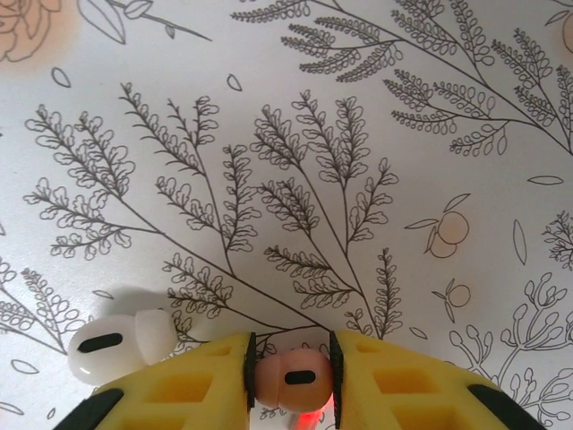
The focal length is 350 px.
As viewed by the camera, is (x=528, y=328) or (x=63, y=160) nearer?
(x=63, y=160)

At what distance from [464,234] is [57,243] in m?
0.105

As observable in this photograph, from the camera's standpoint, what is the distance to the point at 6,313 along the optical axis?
84mm

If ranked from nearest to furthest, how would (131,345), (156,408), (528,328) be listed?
(156,408) < (131,345) < (528,328)

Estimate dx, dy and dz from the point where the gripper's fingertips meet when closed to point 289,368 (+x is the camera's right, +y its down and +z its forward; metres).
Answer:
(-0.001, 0.002, -0.008)

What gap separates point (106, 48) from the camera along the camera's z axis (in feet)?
0.250

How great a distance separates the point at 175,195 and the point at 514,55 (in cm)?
9.3

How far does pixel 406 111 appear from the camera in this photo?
0.289ft

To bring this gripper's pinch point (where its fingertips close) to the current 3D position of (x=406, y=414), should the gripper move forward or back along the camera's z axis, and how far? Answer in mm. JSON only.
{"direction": "back", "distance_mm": 35}

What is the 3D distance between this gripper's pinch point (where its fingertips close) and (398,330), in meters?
0.031

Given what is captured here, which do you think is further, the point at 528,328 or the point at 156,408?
the point at 528,328

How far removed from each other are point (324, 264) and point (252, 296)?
0.068ft

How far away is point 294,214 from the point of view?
0.089m

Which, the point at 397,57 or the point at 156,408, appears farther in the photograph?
the point at 397,57

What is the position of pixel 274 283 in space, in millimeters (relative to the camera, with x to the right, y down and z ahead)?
(-4, 18, 92)

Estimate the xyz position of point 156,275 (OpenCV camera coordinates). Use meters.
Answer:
(-0.033, 0.015, 0.087)

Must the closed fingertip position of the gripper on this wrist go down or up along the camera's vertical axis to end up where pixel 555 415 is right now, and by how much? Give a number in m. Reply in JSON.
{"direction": "down", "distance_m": 0.030}

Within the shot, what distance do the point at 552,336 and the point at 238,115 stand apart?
11.4 cm

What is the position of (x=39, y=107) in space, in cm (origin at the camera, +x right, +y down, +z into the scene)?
(-5.5, -2.4, 7.7)

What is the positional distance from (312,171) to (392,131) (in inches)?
0.90

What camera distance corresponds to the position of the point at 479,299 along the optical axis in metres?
0.101

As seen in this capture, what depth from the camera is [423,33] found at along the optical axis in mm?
85

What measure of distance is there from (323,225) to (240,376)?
41 millimetres

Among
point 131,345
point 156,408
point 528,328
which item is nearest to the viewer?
point 156,408

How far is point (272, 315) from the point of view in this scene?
9.3 centimetres

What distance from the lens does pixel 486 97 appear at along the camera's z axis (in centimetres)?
9.0

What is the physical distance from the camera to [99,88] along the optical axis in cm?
7.7
